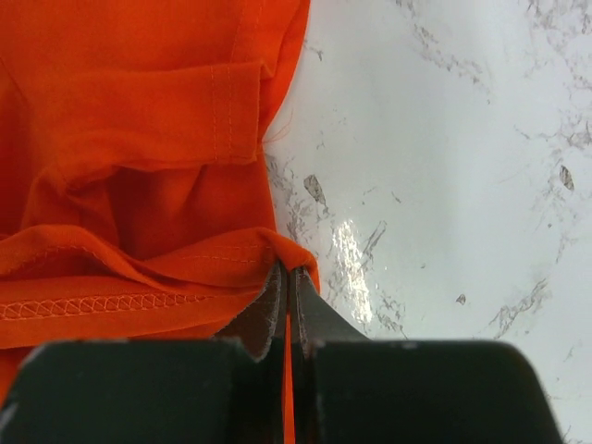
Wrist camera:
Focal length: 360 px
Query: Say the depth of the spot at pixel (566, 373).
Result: 19.5 centimeters from the camera.
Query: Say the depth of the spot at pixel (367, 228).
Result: 17.9 centimeters from the camera.
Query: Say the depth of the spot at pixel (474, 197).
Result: 18.0 centimeters from the camera.
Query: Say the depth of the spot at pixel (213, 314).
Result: 14.4 centimeters from the camera.
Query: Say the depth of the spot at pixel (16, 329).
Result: 13.3 centimeters from the camera.
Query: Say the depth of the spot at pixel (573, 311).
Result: 19.1 centimeters from the camera.
